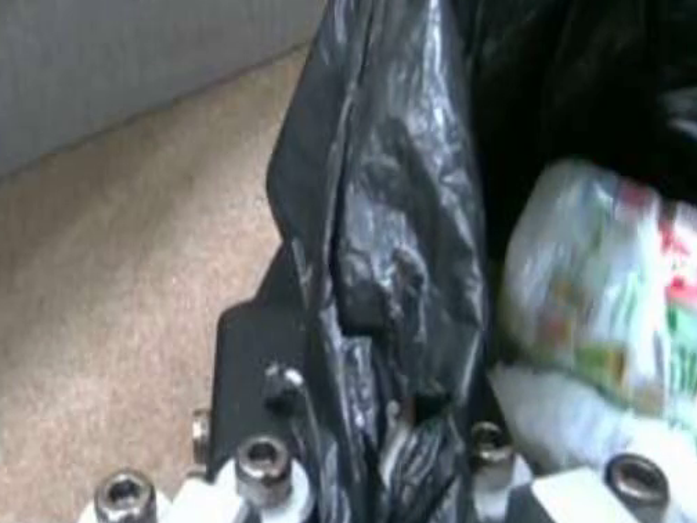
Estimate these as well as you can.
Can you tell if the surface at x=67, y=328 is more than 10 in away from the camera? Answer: yep
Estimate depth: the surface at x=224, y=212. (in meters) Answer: approximately 0.516 m
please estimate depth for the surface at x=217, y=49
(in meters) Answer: approximately 0.569 m
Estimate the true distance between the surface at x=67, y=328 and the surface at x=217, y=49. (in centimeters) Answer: approximately 22.3 cm
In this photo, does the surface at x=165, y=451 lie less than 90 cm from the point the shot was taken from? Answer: yep
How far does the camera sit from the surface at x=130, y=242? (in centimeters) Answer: approximately 50.4 cm
